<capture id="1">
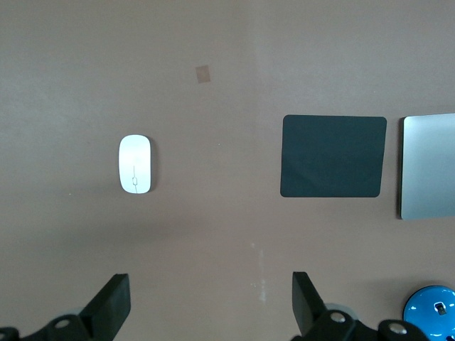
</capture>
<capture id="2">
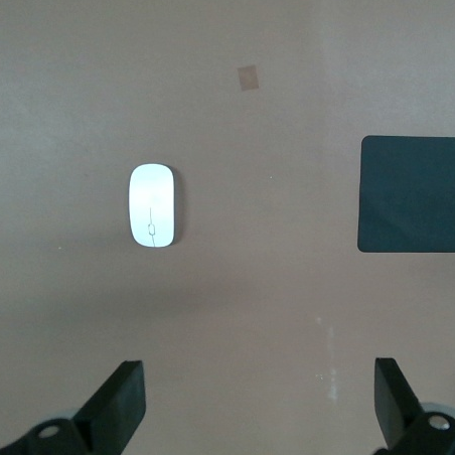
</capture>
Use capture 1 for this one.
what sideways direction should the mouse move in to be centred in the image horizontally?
Right
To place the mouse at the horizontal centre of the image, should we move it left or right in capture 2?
Right
